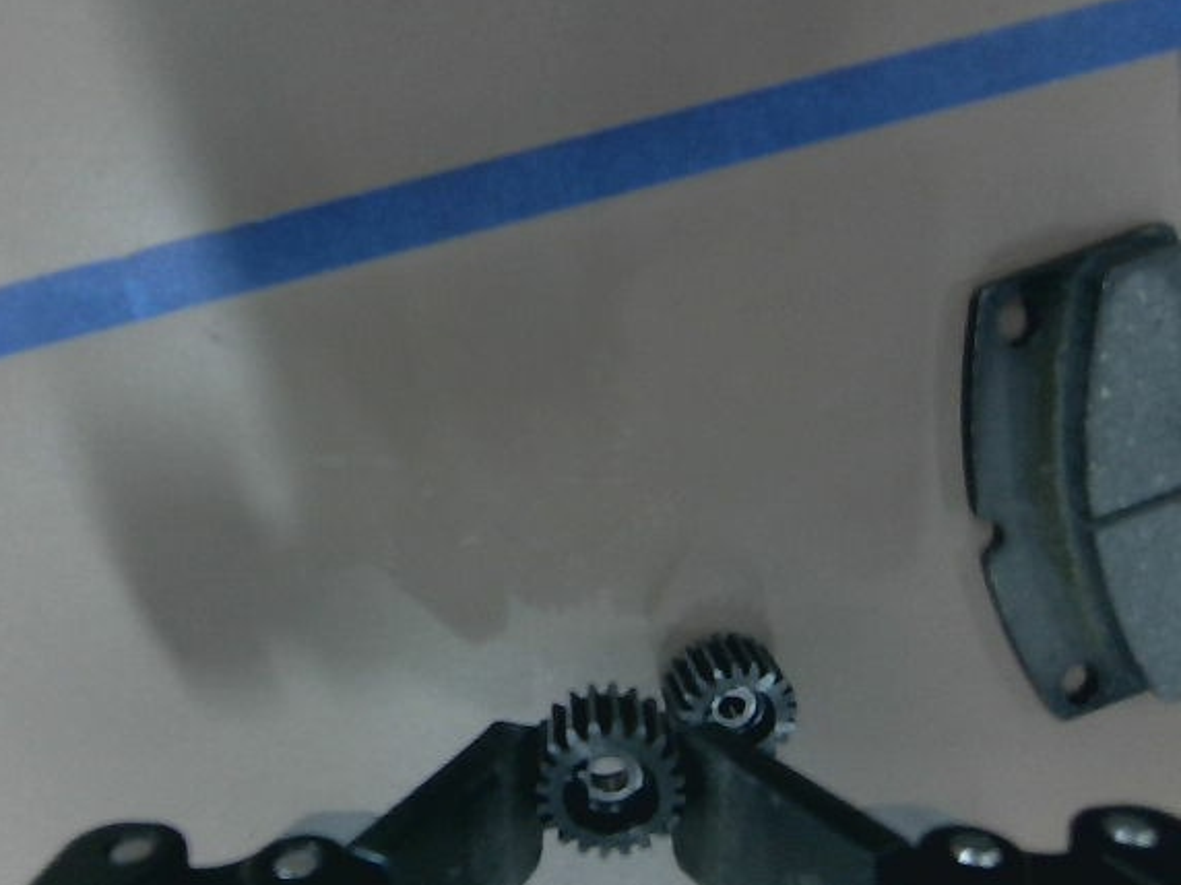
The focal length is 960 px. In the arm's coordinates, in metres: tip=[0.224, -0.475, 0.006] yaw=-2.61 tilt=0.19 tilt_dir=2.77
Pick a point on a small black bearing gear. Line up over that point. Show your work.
Small black bearing gear: at (610, 774)
Spot straight below the gripper: (600, 751)
Offset right in the picture ≈ -0.002 m
Offset up in the picture ≈ 0.008 m (measured parallel to the ground, though from here the point appears below the landing spot)
Picture right, in the arm's axes = (cos(yaw), sin(yaw)) = (cos(-2.61), sin(-2.61)) = (-0.862, -0.507)
Picture up, in the arm's axes = (-sin(yaw), cos(yaw)) = (0.507, -0.862)
Move = offset right · picture right + offset up · picture up = -0.002 · (-0.862, -0.507) + 0.008 · (0.507, -0.862) = (0.006, -0.006) m
New position = tip + move = (0.224, -0.475) + (0.006, -0.006) = (0.230, -0.481) m
Distance to move = √(0.006² + (-0.006)²) = 0.008 m
Lined up to begin with (within 0.02 m)? 0.008 < 0.02, so yes
